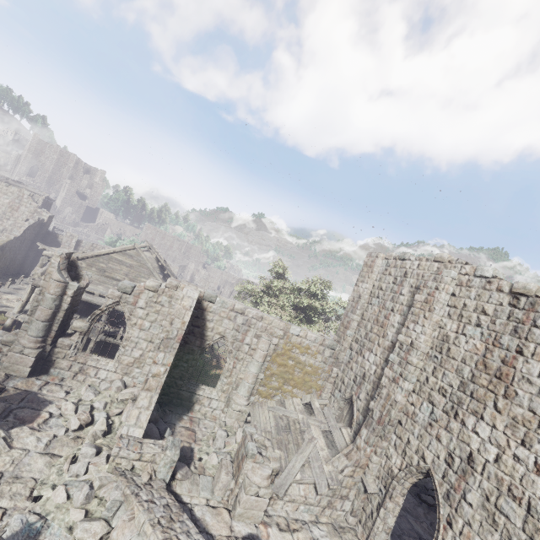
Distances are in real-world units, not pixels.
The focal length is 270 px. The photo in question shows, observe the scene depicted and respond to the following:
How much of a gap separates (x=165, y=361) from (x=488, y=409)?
1133 centimetres

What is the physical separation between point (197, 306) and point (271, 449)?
23.2 feet

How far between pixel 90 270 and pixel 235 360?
13452 mm

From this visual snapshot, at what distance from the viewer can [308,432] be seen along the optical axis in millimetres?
13117

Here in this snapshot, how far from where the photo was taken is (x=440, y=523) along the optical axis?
845 cm

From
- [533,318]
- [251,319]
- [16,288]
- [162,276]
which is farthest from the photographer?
[162,276]

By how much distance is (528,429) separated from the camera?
7.55 meters

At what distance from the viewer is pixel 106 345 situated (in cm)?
2036

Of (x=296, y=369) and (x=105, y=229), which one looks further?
(x=105, y=229)

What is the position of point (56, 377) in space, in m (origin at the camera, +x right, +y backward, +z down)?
(-9.75, -12.31, 4.91)

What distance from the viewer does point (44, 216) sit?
31.2m

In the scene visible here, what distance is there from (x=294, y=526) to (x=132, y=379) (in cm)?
935

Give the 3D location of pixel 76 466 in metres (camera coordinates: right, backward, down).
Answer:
(-5.83, -8.12, 5.90)

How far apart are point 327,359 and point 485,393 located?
8.17 metres

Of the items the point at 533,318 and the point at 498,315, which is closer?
the point at 533,318

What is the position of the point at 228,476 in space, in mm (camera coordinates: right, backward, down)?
(-1499, -9688, 7402)

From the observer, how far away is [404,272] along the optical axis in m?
14.2

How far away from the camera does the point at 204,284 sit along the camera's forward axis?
4894 centimetres

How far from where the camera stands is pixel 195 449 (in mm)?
11555

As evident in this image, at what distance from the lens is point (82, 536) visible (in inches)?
266

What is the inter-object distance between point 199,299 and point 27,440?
767cm

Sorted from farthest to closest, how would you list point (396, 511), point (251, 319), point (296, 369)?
point (296, 369) → point (251, 319) → point (396, 511)

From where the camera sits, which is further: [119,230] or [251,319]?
[119,230]
